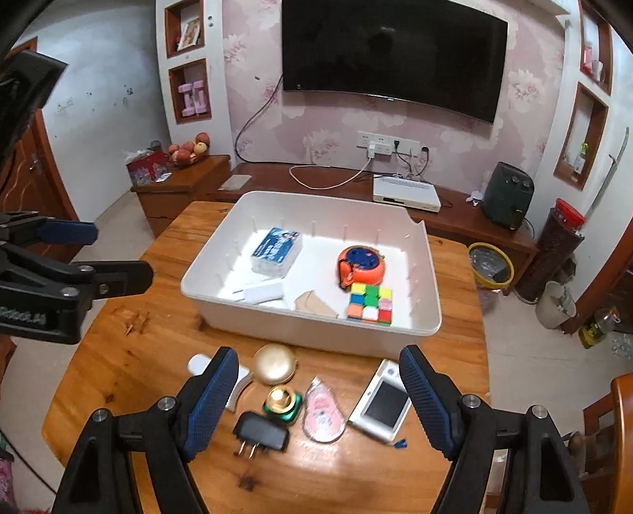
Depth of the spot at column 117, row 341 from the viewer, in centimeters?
About 30.3cm from the camera.
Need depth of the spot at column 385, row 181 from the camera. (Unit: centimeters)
Around 120.4cm.
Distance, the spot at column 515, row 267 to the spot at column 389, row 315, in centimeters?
121.6cm
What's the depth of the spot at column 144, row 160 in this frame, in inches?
Looks like 41.3in.
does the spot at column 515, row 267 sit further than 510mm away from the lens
Yes
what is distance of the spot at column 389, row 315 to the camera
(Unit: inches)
The depth is 11.4in.
